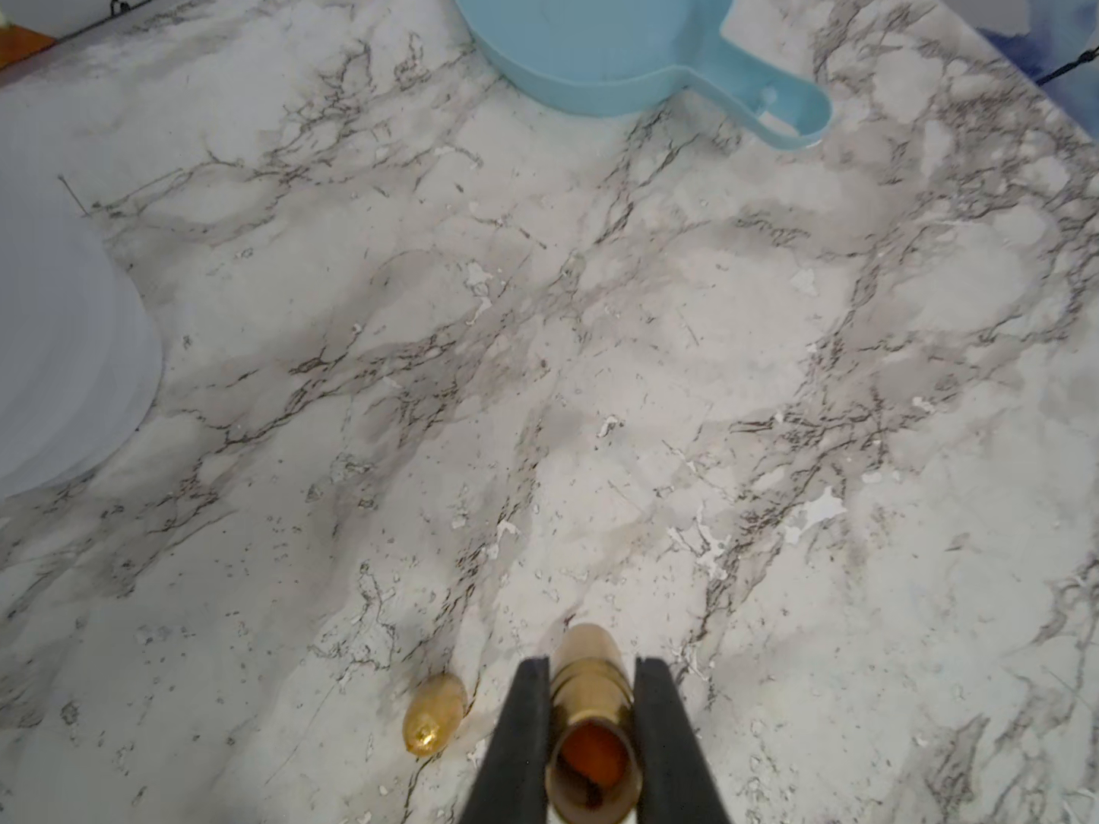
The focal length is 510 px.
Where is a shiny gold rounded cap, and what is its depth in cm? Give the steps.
Pixel: (439, 700)
Edge pixels: (413, 754), (453, 675)
Span in the image = sqrt((453 - 413)^2 + (754 - 675)^2) = 89 px
Physical span: about 3.1 cm
Distance from the camera = focal length * physical span / span in the image = 510 * 3.1 / 89 = 17.8 cm
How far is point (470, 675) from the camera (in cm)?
19.9
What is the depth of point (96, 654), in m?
0.188
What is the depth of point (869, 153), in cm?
28.7
